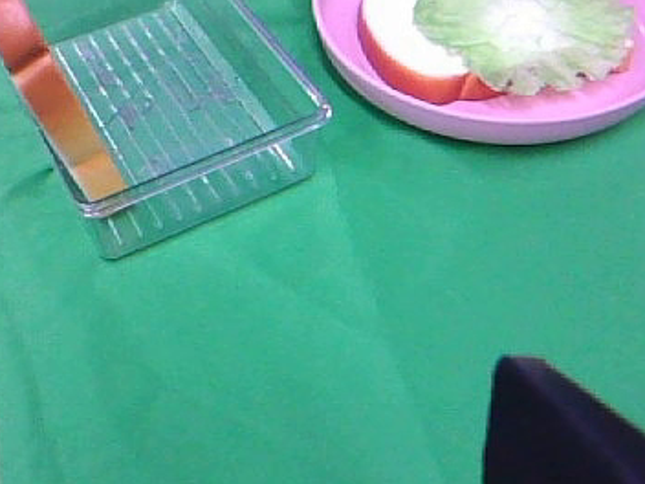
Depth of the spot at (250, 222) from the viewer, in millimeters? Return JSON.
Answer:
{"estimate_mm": 456}
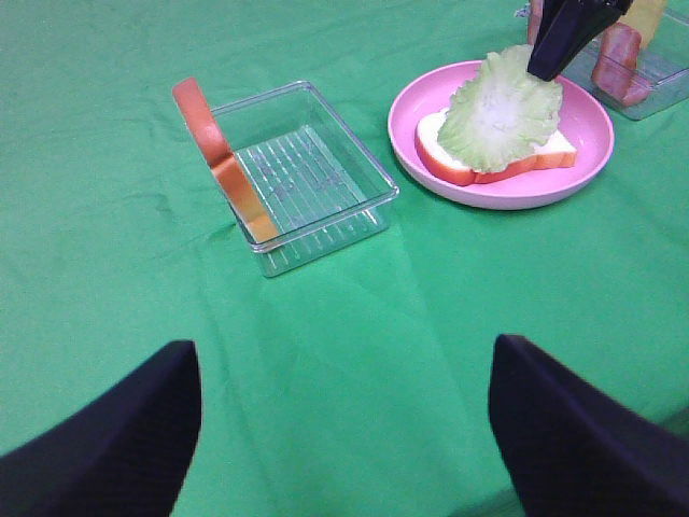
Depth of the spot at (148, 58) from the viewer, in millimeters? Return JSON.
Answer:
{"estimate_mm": 691}
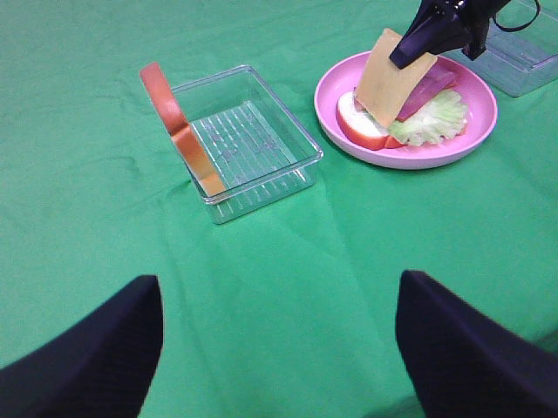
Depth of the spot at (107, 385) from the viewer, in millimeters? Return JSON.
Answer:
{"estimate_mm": 86}
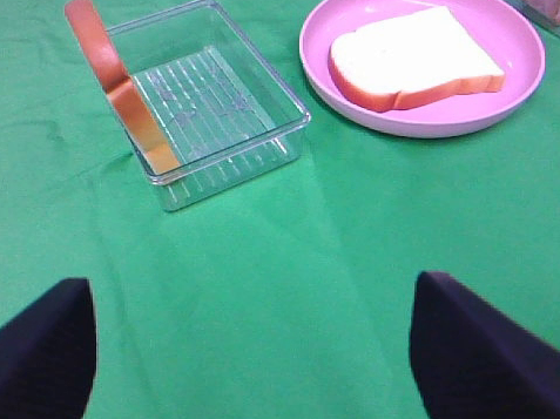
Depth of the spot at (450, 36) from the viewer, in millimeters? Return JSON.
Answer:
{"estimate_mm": 524}
